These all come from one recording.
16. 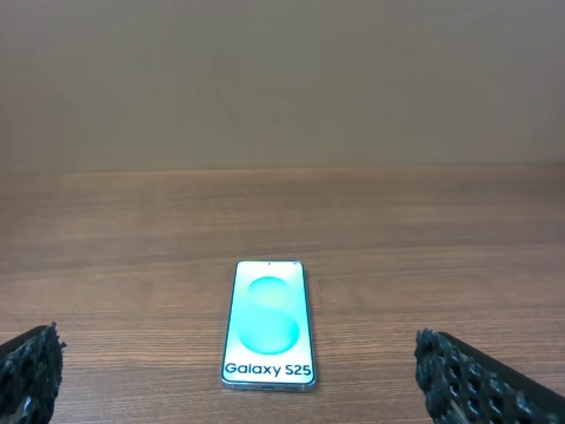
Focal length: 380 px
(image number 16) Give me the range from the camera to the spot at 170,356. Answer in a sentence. I'd say 295 millimeters.
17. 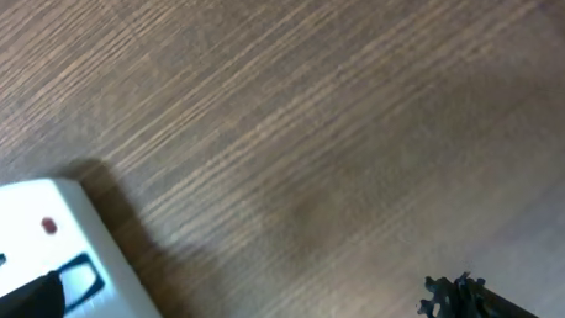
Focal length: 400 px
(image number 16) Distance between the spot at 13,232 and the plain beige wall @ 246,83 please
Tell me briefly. roughly 370 millimeters
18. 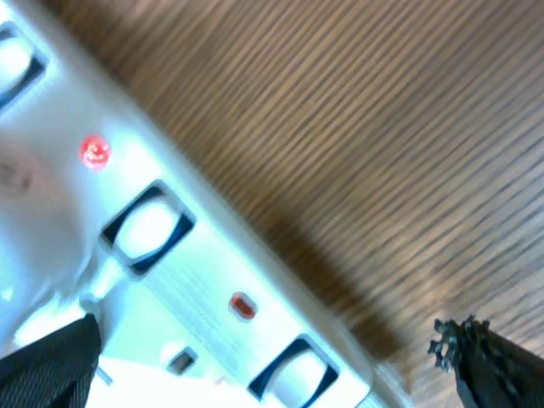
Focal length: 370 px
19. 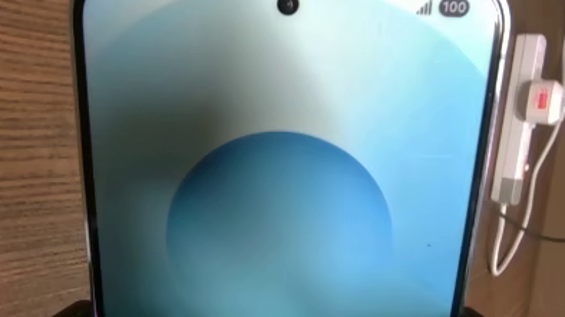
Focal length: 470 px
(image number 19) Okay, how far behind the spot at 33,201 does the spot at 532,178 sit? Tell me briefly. About 582 millimeters further away.
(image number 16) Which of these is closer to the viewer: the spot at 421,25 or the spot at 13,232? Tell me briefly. Looks like the spot at 13,232.
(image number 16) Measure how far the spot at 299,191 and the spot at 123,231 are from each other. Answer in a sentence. I get 247 millimeters.
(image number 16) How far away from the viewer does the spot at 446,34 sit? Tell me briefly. Maybe 558 millimeters.
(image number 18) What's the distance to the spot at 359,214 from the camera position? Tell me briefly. Roughly 104 millimeters from the viewpoint.
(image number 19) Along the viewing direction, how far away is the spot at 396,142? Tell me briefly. Estimated at 79 millimeters.
